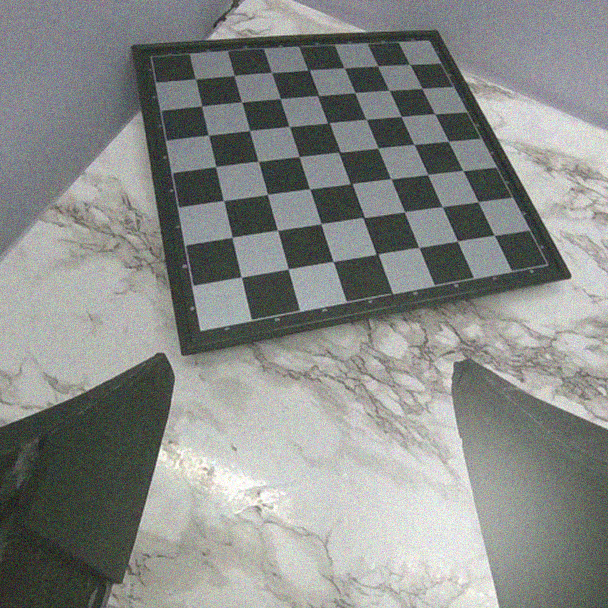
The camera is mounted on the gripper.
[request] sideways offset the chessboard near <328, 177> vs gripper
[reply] It's 4 mm to the right.
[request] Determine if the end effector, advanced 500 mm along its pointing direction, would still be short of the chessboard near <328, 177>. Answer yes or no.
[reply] No
